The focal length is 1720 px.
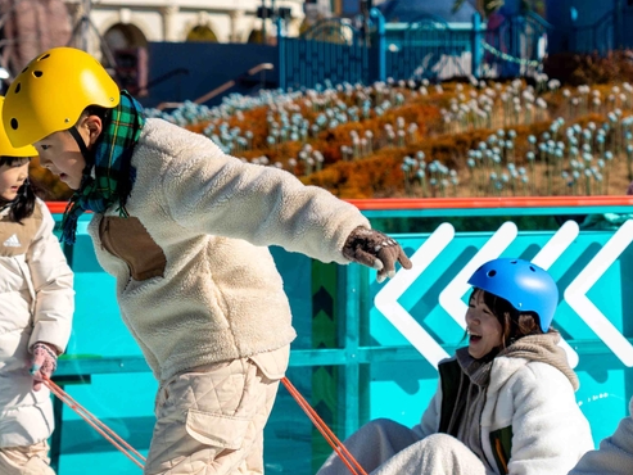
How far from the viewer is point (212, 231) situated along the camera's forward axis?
3.65m

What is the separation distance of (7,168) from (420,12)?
4006cm

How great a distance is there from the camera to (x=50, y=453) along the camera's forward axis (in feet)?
21.7

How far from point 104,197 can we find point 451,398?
71.8 inches

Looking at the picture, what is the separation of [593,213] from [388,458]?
213 cm

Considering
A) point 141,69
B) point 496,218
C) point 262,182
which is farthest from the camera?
point 141,69

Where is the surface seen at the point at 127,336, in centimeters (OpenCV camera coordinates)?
(-70, 37, 642)

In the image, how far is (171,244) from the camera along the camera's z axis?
375cm

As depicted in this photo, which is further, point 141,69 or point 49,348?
point 141,69

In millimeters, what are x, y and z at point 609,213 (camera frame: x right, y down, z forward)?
(1192, -97, 6935)

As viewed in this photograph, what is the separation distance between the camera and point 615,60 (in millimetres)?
21542

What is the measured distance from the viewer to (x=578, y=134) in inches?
709

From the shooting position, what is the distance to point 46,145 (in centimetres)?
377

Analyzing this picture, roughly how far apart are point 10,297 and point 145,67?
31381 millimetres

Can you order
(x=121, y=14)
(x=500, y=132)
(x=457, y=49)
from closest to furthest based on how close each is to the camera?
(x=500, y=132) < (x=457, y=49) < (x=121, y=14)

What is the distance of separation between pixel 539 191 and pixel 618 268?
1010 centimetres

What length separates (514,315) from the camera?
5.03 metres

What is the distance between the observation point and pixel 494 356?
506 centimetres

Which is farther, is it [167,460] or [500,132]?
[500,132]

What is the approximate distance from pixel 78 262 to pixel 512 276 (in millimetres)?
2041

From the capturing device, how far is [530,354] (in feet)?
16.3

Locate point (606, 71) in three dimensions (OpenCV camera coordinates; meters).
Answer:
(3.67, -2.11, 21.53)

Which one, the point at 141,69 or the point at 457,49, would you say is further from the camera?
the point at 141,69
